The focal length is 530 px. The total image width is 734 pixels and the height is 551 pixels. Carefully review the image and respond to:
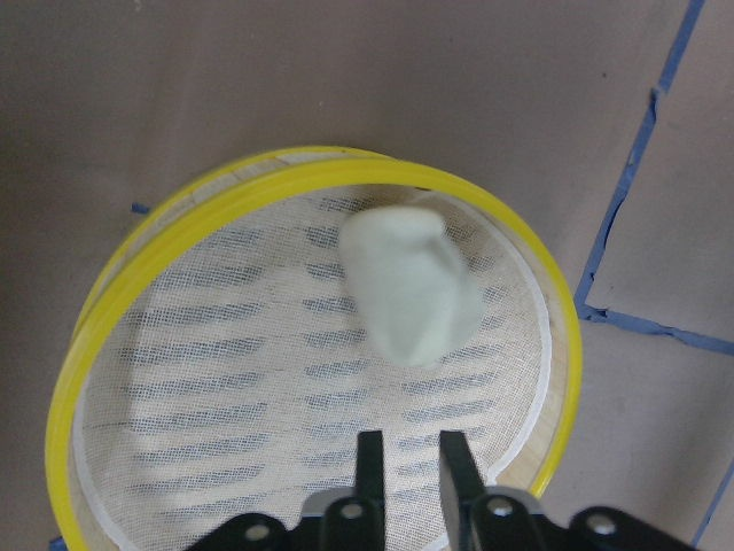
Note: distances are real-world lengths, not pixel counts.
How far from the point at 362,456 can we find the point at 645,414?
0.307 meters

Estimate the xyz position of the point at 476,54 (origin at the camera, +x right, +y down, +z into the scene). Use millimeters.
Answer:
(49, -103, 249)

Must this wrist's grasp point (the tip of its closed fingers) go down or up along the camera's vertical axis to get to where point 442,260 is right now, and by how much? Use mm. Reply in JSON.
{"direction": "up", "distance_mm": 64}

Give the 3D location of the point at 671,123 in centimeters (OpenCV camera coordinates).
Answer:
(17.2, -8.7, 30.5)

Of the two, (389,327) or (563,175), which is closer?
(389,327)

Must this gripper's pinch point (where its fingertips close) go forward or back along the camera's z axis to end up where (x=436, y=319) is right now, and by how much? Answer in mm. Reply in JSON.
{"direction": "forward", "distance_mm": 41}

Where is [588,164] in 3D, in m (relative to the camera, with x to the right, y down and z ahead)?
(0.119, -0.060, 0.292)

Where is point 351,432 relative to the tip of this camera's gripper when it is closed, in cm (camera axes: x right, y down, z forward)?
(-2.1, 0.9, 6.8)

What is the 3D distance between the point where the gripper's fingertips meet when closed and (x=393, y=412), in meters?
0.070

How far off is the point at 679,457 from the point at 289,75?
393 mm

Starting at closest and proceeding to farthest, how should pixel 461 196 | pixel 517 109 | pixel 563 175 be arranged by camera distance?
1. pixel 461 196
2. pixel 517 109
3. pixel 563 175

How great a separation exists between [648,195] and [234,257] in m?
0.248

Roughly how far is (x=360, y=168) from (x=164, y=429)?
13.3 cm

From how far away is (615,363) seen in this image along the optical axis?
345 millimetres

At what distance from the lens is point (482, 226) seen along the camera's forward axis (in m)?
0.208

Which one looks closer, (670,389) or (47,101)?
(47,101)

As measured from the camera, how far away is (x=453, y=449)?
0.473 feet

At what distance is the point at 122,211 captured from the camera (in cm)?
21.4

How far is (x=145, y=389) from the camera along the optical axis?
20.5 cm

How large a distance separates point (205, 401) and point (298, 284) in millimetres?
61

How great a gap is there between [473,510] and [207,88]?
181 mm

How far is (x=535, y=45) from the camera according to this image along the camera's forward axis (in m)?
0.259

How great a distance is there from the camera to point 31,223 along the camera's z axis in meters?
0.204

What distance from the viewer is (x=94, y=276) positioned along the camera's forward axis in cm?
21.8

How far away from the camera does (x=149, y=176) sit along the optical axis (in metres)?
0.214

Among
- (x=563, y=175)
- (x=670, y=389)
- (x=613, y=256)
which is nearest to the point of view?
(x=563, y=175)

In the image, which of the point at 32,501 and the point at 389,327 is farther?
the point at 32,501
